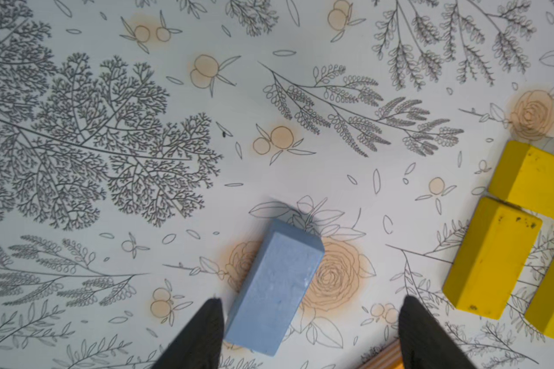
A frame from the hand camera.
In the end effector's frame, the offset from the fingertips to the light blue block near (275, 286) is 15 mm left, 36 mm down and 38 mm forward.
